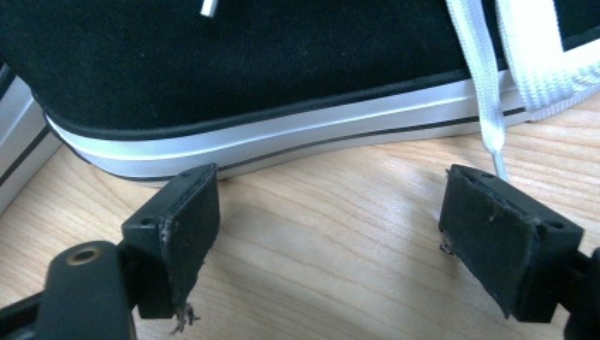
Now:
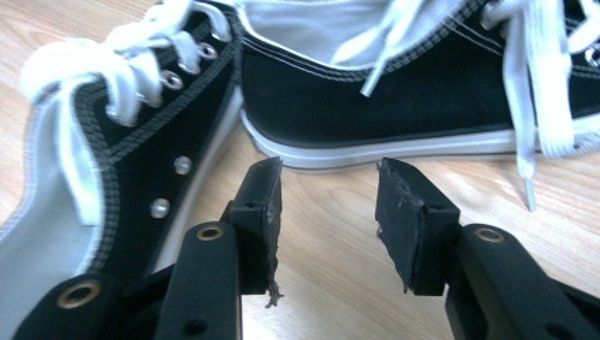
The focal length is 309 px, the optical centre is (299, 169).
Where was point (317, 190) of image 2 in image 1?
hidden
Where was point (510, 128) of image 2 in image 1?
[465, 77]
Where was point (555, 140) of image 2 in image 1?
[541, 78]
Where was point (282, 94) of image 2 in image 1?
[50, 31]
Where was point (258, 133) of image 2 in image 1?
[57, 125]
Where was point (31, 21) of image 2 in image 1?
out of view
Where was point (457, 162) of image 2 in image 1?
[397, 144]
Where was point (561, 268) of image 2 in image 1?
hidden
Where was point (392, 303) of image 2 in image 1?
out of view
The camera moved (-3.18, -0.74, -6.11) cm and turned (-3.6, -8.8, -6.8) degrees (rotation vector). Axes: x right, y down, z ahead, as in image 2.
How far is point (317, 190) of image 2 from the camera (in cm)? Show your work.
In image 1: hidden, so can't triangulate
Estimated depth ≈ 17.5 cm
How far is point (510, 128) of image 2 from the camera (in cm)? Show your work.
In image 1: (465, 77)
Lens distortion: small
With the camera's turn undone = (465, 77) rotated by (3.6, 8.8, 6.8) degrees = (549, 70)
Parallax in y = 70 - 128 = -58 px
Pixels from centre = 70 - 169 = -99 px
Depth = (focal length * move down - pixels from centre * move ahead) / parallax = (309 * (-0.74) - (-99) * (-6.11)) / (-58) = (-228.66 - 604.89) / (-58) = -833.55 / (-58) = 14.4 cm
